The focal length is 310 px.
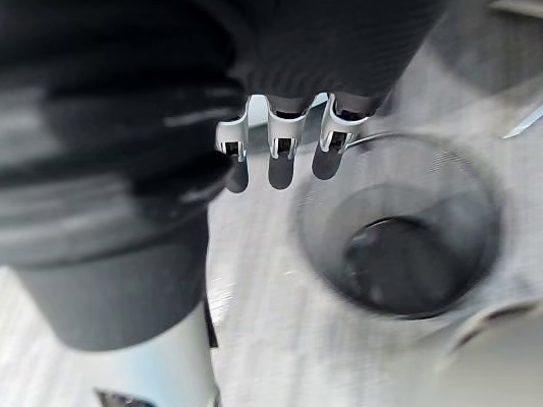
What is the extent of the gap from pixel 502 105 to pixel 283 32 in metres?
0.672

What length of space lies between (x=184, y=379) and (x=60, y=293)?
0.032m

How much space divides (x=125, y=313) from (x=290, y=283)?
565 mm

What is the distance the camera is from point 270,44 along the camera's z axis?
0.209 feet

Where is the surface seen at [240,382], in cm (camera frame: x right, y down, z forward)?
(-5.8, 33.3, 57.0)

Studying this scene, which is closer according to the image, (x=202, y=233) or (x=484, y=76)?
(x=202, y=233)

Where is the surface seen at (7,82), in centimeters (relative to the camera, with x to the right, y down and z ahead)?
(-3.4, -1.6, 3.8)

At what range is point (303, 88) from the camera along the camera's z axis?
8.3cm

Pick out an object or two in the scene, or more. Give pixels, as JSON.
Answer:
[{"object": "small black bin", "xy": [403, 242]}]

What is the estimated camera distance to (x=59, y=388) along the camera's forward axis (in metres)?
0.747

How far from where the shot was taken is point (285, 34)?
0.061m

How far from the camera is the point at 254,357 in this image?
1.892ft

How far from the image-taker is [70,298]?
0.170ft

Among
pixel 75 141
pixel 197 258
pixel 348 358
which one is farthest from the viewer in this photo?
pixel 348 358

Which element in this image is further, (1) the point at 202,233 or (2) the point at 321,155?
(2) the point at 321,155

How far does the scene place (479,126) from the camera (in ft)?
1.876

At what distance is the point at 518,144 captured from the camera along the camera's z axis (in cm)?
53.6

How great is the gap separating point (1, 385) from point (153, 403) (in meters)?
1.177
